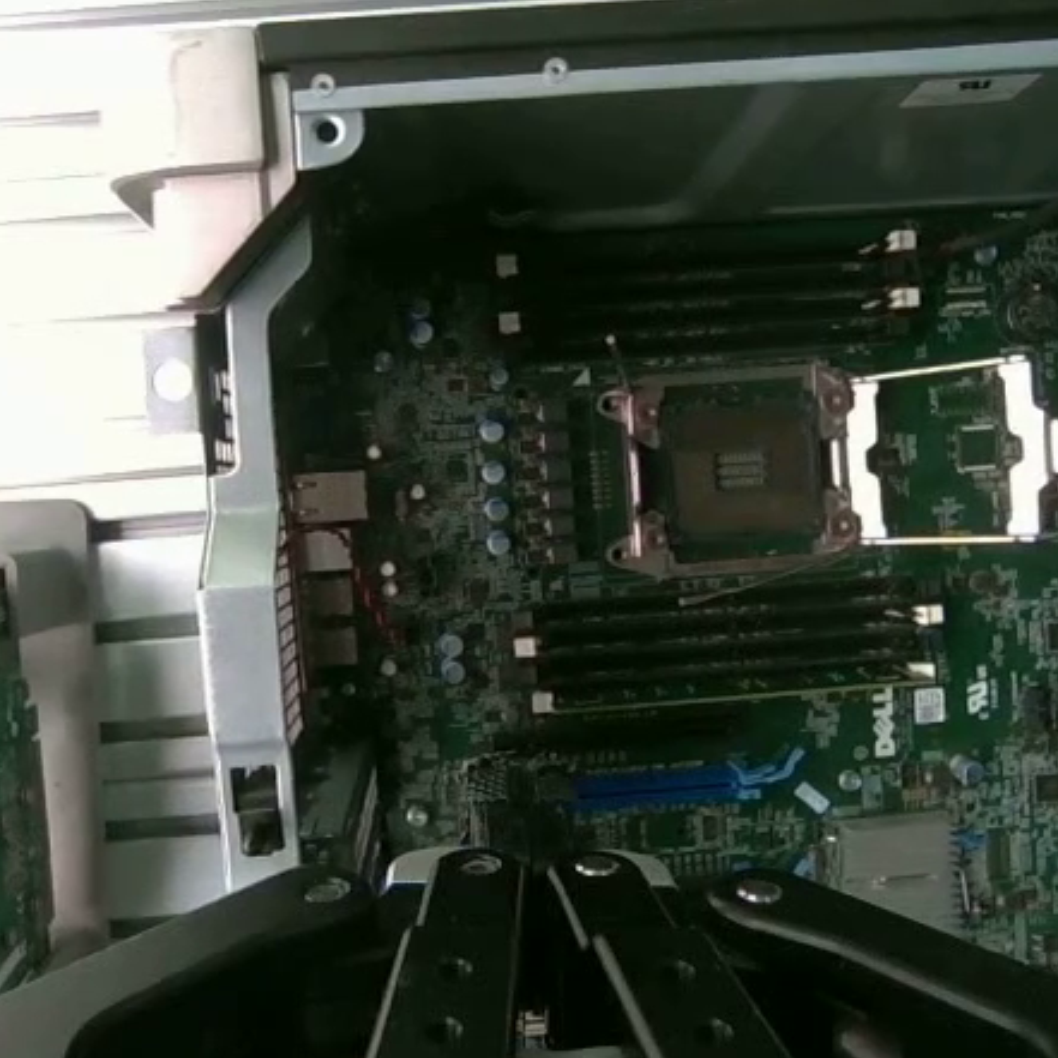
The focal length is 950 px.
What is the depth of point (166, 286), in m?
0.21
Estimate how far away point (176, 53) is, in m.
0.20
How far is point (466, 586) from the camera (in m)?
0.35
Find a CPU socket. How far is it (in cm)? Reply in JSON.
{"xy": [732, 452], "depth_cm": 35.0}
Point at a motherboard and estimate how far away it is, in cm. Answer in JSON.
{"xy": [699, 536], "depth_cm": 35.0}
